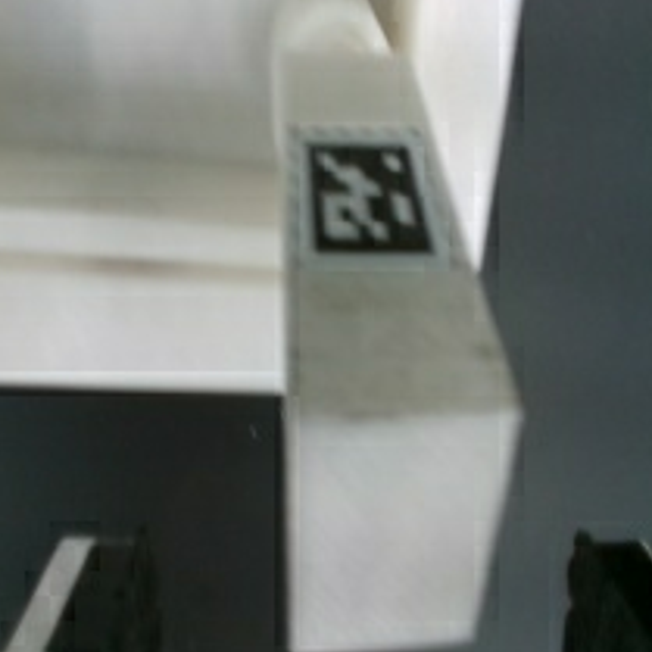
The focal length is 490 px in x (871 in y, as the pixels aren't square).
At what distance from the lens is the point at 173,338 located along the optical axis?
5.61 inches

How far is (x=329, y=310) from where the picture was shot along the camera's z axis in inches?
2.85

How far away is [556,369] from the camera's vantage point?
0.20m

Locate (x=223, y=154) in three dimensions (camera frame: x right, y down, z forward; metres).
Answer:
(-0.032, -0.030, 0.155)

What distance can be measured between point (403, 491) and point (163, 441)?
139 mm

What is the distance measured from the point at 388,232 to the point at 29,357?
11.0 centimetres

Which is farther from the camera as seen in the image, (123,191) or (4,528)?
(4,528)

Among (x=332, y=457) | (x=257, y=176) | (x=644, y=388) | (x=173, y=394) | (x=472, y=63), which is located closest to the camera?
(x=332, y=457)

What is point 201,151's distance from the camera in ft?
0.50

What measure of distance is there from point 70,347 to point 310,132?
0.280 ft

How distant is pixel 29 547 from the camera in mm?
195

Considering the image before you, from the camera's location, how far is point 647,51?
163mm

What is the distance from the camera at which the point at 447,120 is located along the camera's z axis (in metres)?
0.13

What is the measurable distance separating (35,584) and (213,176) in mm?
129

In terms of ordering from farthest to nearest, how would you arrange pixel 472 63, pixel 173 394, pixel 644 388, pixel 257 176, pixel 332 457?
pixel 644 388 → pixel 173 394 → pixel 257 176 → pixel 472 63 → pixel 332 457

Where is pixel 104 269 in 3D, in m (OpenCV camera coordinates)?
(-0.060, -0.009, 0.135)

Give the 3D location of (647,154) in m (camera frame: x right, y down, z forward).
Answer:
(0.115, -0.034, 0.175)

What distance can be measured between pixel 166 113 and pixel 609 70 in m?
0.14

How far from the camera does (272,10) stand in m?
0.14

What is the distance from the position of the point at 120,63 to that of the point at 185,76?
18mm

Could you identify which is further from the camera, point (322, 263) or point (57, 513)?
point (57, 513)

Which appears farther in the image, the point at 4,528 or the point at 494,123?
the point at 4,528

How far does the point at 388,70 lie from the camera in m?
0.11
